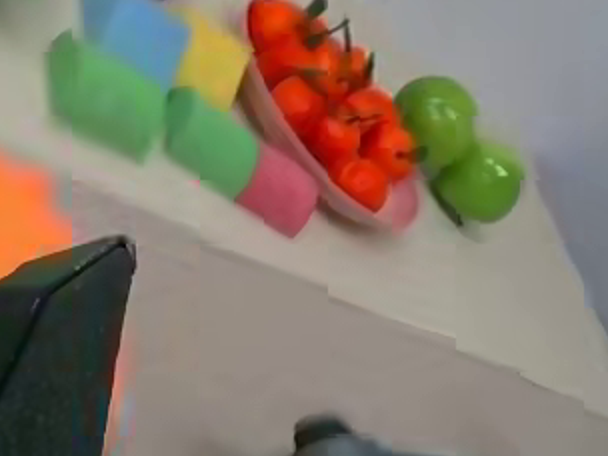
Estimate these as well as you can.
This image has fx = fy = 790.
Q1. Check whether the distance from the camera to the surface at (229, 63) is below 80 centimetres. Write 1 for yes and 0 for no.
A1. 1

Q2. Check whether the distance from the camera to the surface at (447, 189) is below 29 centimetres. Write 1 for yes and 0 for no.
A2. 0

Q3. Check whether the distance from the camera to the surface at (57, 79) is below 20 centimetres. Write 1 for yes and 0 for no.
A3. 0

